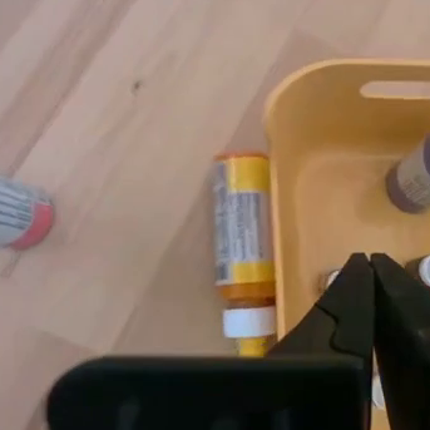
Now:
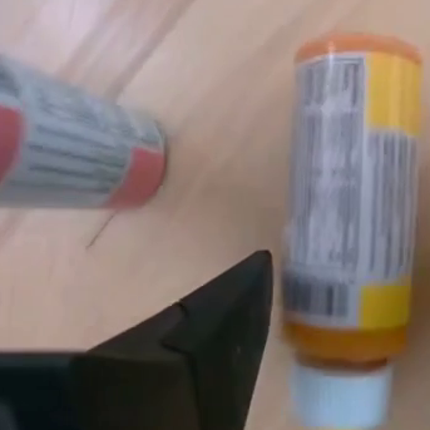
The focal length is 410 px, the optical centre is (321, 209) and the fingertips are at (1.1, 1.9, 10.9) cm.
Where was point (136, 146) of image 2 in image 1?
[36, 201]
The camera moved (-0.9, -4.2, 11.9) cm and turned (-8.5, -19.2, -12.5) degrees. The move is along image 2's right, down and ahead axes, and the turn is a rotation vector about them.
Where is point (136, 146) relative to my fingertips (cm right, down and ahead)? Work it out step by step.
In image 1: (36, 201)
Lens distortion: small
Without the rotation = (36, 201) rotated by (8.5, 19.2, 12.5) degrees = (215, 105)
Disparity in x = 215 − 136 = 79 px
Pixels from centre = 215 − 321 = -106 px
Depth = (focal length × move right − pixels from centre × move ahead) / disparity = (410 × (-0.9) − (-106) × 11.9) / 79 = (-369 − (-1261.4)) / 79 = 892.4 / 79 = 11.3 cm
Right of the camera = (x − centre x) × depth / focal length = (136 − 321) × 11.3 / 410 = -5.1 cm
Down from the camera = (y − centre y) × depth / focal length = (146 − 209) × 11.3 / 410 = -1.7 cm
From the fingertips = (right, down, depth) − fingertips = (-5.1, -1.7, 11.3) − (1.1, 1.9, 10.9) = (-6.2, -3.6, 0.4) cm
Would the fingertips close on that exact spot? no
